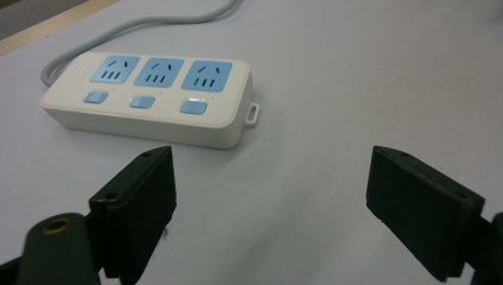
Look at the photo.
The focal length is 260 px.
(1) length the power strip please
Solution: 177 mm
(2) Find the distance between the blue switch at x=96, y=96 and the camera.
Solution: 202 mm
